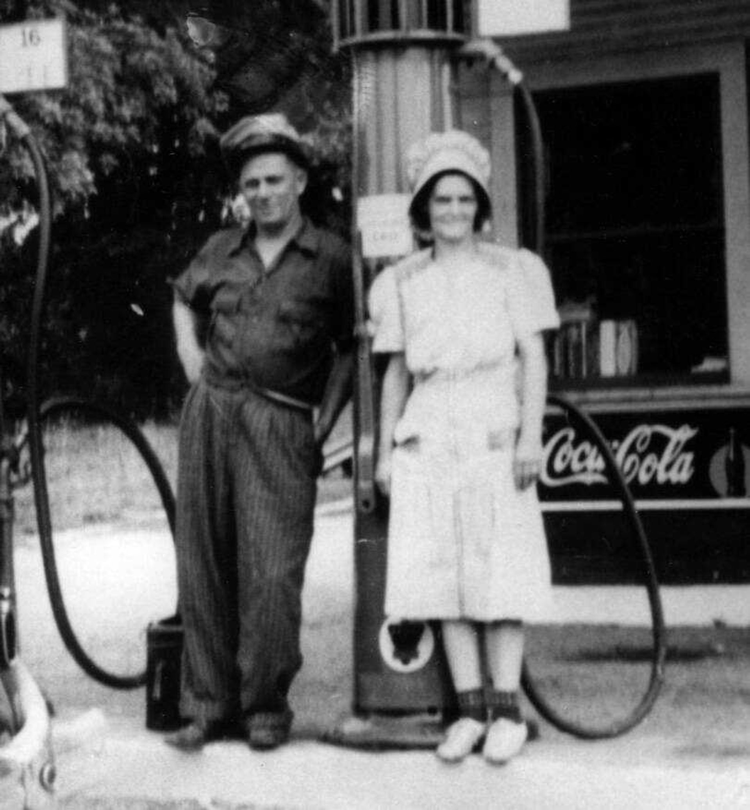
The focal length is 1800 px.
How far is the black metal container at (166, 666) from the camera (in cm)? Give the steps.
Edges: (165, 618), (164, 732)
Actual size: about 37.8 cm
Size in the image = sqrt((165 - 164)^2 + (732 - 618)^2) = 114 px
Depth = focal length * actual size / size in the image = 1800 * 37.8 / 114 = 596.8 cm
